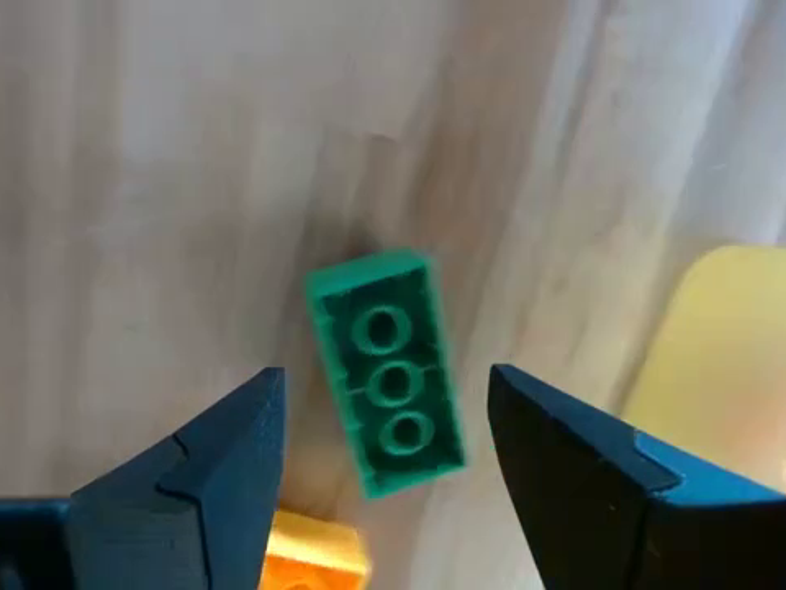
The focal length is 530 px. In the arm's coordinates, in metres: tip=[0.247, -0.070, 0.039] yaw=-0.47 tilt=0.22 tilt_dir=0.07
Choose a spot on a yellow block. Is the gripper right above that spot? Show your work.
Yellow block: pixel (320, 551)
Spot straight below the gripper: (361, 339)
Gap right in the picture ≈ -0.011 m
Gap up in the picture ≈ -0.067 m
Picture right, in the arm's axes = (cos(yaw), sin(yaw)) = (cos(-0.47), sin(-0.47)) = (0.892, -0.453)
Picture up, in the arm's axes = (-sin(yaw), cos(yaw)) = (0.453, 0.892)
Move = gap right * picture right + gap up * picture up = -0.011 * (0.892, -0.453) + (-0.067) * (0.453, 0.892) = (-0.040, -0.055) m
New position = tip + move = (0.247, -0.070) + (-0.040, -0.055) = (0.207, -0.125) m
Length of the move = sqrt((-0.040)^2 + (-0.055)^2) = 0.068 m
Lined up (within 0.02 m)? 0.068 >= 0.02, so no
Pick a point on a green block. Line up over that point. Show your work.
Green block: pixel (388, 402)
Spot straight below the gripper: (361, 339)
Gap right in the picture ≈ 0.007 m
Gap up in the picture ≈ -0.018 m
Picture right, in the arm's axes = (cos(yaw), sin(yaw)) = (cos(-0.47), sin(-0.47)) = (0.892, -0.453)
Picture up, in the arm's axes = (-sin(yaw), cos(yaw)) = (0.453, 0.892)
Move = gap right * picture right + gap up * picture up = 0.007 * (0.892, -0.453) + (-0.018) * (0.453, 0.892) = (-0.002, -0.019) m
New position = tip + move = (0.247, -0.070) + (-0.002, -0.019) = (0.245, -0.089) m
Length of the move = sqrt((-0.002)^2 + (-0.019)^2) = 0.019 m
Lined up already (within 0.02 m)? 0.019 < 0.02, so yes
